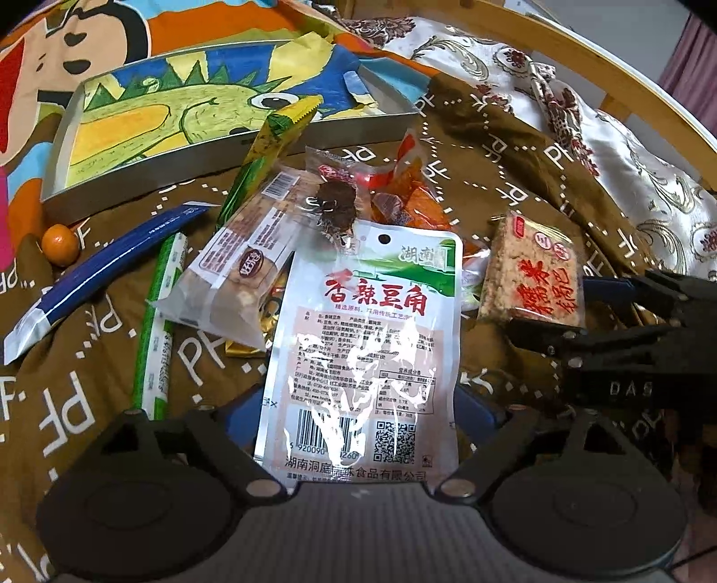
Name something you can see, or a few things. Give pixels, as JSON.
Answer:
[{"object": "cartoon sheet", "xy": [40, 67]}]

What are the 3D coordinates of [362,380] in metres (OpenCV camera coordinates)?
(0.001, 0.032, 0.152)

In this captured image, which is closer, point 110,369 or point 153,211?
point 110,369

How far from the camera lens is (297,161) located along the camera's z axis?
0.800 ft

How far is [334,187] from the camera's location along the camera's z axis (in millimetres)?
195

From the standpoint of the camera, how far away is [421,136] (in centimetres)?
32.1

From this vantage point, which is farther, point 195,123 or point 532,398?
point 195,123

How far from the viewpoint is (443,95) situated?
308 millimetres

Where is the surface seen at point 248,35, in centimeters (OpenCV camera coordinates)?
(-16.4, -40.1, 33.8)

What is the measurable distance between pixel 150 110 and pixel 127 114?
28 mm

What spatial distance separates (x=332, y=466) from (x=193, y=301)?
0.09 meters

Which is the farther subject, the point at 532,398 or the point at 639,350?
the point at 532,398

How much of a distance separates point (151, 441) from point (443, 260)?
162 mm

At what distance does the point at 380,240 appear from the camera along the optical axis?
0.19 metres

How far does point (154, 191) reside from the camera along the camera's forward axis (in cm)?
21.2

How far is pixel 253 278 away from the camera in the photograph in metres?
0.14

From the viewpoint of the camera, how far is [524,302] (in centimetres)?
18.0

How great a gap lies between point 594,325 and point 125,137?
0.44 metres
